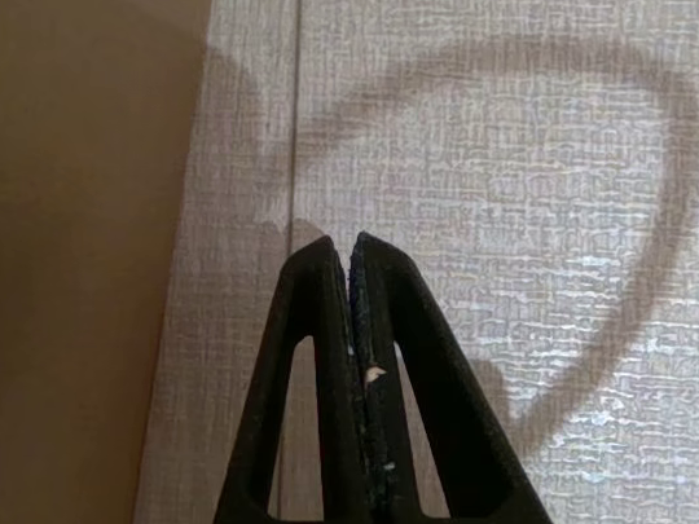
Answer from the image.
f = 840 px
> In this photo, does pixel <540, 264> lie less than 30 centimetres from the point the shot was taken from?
yes
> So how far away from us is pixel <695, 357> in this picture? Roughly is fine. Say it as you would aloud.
eighteen centimetres
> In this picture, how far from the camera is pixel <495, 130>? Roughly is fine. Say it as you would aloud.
eighteen centimetres
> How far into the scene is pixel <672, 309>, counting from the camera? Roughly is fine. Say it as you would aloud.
eighteen centimetres
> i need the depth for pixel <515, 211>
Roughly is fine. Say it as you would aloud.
eighteen centimetres
